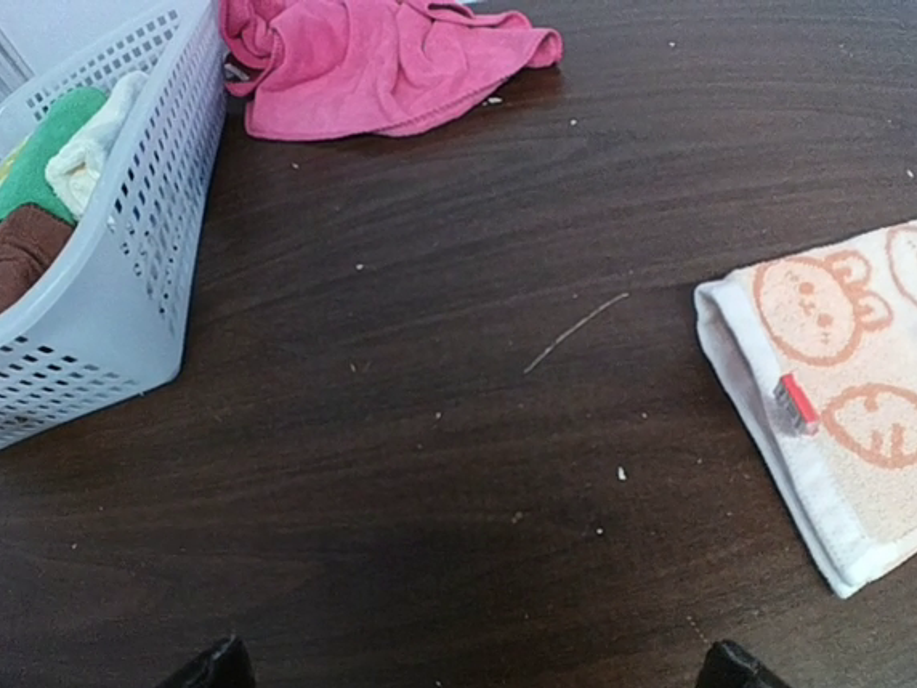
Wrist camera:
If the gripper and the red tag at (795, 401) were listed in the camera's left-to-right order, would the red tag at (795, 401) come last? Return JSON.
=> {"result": "yes"}
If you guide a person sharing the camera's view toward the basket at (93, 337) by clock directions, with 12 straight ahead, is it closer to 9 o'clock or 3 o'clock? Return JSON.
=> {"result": "9 o'clock"}
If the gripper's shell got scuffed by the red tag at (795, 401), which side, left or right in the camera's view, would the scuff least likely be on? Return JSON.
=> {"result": "left"}
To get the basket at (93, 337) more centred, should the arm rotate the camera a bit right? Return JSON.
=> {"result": "no"}
